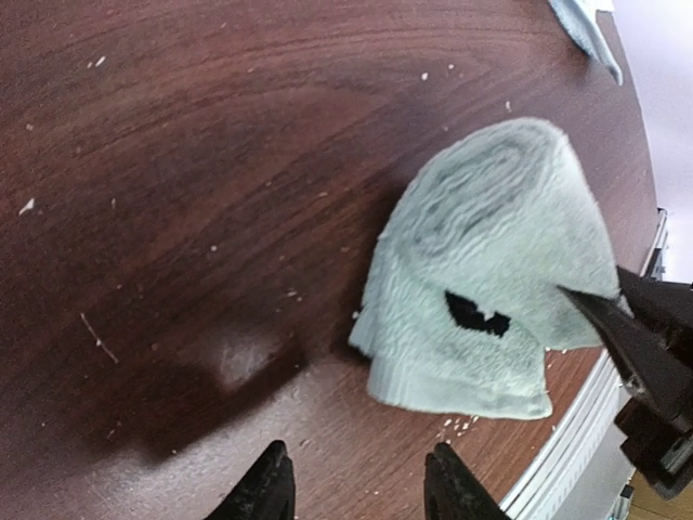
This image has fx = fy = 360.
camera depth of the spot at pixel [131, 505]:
9.2 cm
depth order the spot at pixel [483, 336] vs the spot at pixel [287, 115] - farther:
The spot at pixel [483, 336]
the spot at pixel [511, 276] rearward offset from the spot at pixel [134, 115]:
4.2 cm
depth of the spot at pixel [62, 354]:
8.1 cm
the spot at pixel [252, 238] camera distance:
11.3 cm
